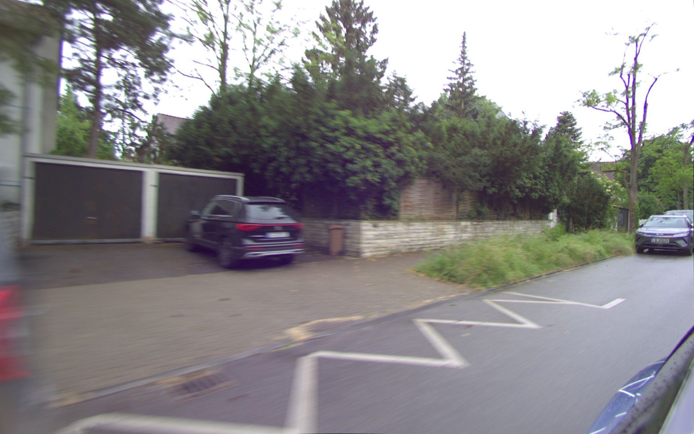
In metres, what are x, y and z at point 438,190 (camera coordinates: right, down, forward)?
(3.77, -0.87, 14.07)

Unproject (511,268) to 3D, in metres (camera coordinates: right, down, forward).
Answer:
(3.94, 1.25, 8.38)

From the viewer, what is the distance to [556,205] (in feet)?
65.7

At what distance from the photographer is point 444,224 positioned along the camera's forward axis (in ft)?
44.7

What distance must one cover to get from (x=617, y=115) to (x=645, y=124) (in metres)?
2.90

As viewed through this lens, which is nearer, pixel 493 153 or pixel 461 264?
pixel 461 264

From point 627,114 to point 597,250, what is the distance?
56.2 ft

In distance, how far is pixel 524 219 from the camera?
18.2 m

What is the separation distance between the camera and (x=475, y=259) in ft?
27.0

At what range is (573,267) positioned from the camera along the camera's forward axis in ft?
34.6

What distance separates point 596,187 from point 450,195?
16.4 metres

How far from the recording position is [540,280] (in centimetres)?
847

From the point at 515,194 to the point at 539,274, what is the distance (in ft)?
27.7

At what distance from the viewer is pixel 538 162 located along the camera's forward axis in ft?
48.0

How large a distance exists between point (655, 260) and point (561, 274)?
5753 mm

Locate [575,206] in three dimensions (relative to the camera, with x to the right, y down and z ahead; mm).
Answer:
(16379, -427, 25249)

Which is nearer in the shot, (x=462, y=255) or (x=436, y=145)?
(x=462, y=255)

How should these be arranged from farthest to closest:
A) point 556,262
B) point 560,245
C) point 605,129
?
point 605,129 > point 560,245 > point 556,262

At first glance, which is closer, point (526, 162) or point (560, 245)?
point (560, 245)

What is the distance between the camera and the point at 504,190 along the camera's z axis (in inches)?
622

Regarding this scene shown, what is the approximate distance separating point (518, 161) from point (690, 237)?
7.34 meters

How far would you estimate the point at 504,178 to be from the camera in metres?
15.5

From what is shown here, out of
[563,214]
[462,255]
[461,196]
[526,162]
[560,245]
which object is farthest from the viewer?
[563,214]
